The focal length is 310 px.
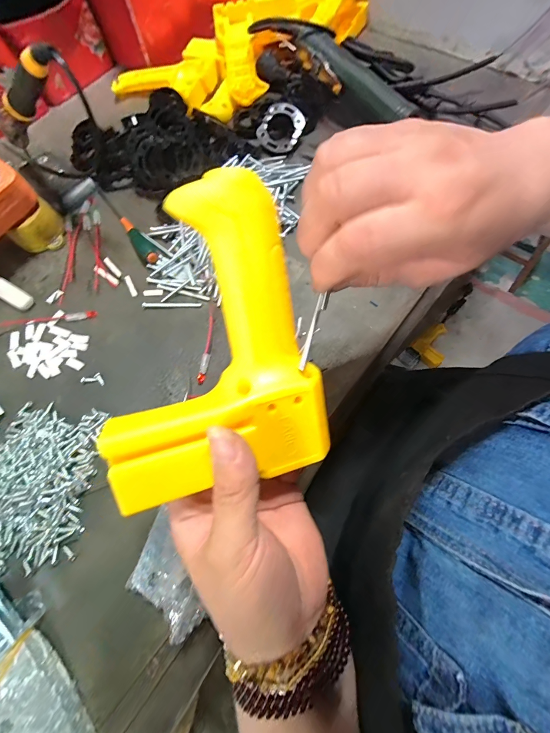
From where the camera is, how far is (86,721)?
0.202 m

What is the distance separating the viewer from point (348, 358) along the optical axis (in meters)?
0.293

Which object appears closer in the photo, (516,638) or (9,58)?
(516,638)

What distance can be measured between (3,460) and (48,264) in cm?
21.6

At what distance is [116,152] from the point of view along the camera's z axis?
0.394 meters

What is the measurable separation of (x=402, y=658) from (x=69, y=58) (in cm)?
75.9

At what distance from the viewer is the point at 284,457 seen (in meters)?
0.165

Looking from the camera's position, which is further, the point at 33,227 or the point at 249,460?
the point at 33,227

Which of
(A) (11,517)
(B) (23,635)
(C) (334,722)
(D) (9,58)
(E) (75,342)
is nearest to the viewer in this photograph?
(C) (334,722)

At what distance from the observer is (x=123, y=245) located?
350 mm

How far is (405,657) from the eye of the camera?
0.149 m

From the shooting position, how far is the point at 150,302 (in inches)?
12.67

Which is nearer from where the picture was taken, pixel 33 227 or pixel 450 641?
pixel 450 641

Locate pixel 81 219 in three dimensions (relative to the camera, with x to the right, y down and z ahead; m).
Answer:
(-0.230, -0.175, 0.366)

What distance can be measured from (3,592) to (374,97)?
0.600 m

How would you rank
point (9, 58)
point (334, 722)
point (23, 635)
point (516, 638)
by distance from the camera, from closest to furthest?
point (516, 638) < point (334, 722) < point (23, 635) < point (9, 58)

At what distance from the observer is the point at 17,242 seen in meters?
0.345

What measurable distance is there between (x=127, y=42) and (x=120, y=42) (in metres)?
0.019

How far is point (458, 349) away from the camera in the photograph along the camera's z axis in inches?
43.86

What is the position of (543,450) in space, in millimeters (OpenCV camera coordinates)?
(131, 41, 150)

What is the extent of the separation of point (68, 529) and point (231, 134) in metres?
0.433

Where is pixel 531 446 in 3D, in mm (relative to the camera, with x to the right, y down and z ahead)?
(128, 40, 155)

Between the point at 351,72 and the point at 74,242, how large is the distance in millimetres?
388
